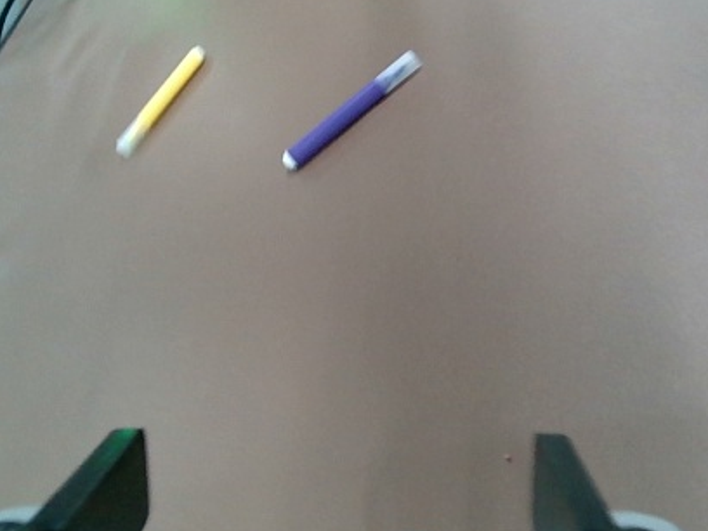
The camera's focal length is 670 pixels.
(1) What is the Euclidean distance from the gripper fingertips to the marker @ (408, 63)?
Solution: 40.6 cm
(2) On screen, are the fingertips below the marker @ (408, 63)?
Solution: yes
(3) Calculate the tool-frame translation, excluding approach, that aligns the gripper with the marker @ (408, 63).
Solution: right: 2.8 cm, then up: 12.9 cm
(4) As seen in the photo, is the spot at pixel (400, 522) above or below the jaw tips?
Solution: below
